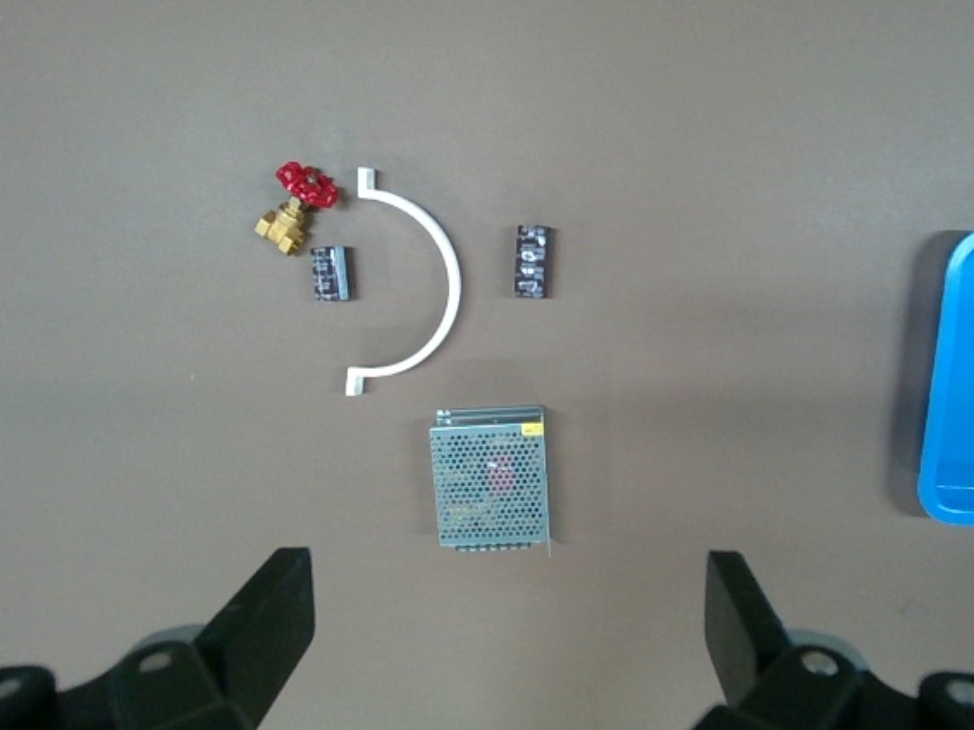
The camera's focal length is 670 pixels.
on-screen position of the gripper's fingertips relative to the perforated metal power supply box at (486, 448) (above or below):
below
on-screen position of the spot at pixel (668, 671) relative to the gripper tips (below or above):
below
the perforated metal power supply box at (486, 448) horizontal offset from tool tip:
left by 46 mm
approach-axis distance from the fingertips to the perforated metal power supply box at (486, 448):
408 mm
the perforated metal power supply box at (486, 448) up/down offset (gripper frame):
down by 72 mm
